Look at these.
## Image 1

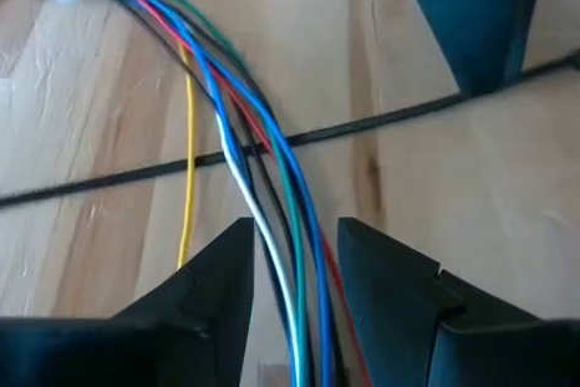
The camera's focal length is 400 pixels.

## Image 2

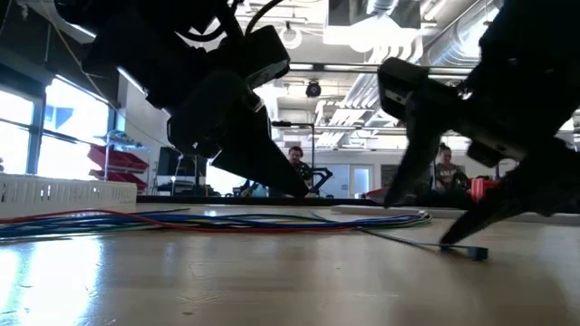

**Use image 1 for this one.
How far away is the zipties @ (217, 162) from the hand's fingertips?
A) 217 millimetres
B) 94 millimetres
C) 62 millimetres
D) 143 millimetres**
C)

